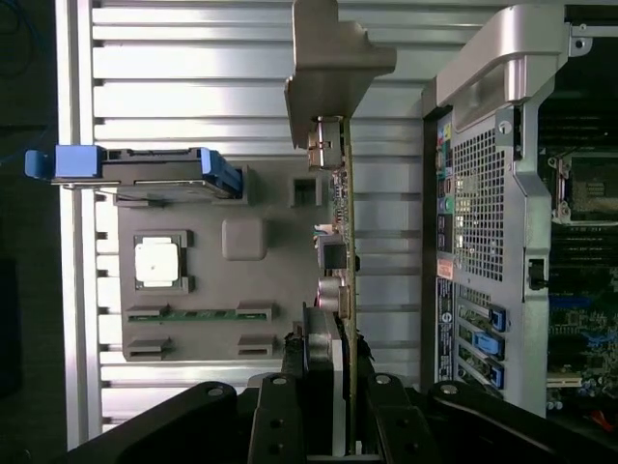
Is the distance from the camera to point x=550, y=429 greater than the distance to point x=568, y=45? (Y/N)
N
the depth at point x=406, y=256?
16 inches
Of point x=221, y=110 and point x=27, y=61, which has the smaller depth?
point x=221, y=110
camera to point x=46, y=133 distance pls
50 inches
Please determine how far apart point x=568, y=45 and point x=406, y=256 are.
9 inches
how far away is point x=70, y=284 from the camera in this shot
16 inches
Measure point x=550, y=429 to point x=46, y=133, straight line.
62 inches
